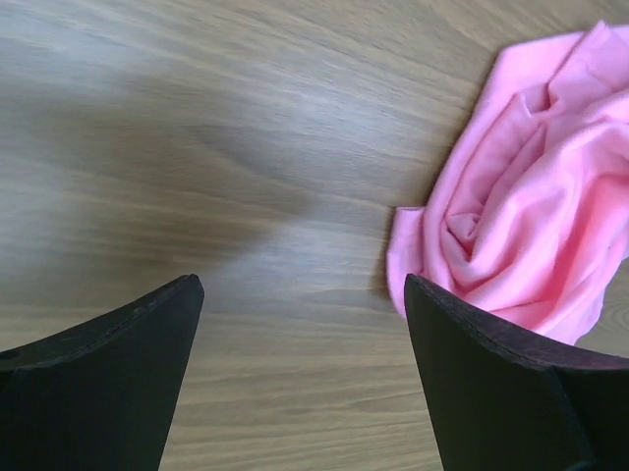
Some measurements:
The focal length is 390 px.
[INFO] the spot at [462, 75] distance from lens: 0.192 meters.
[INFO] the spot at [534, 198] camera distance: 0.191 meters.
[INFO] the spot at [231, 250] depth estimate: 0.173 meters.
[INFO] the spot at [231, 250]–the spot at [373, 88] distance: 0.098 meters.
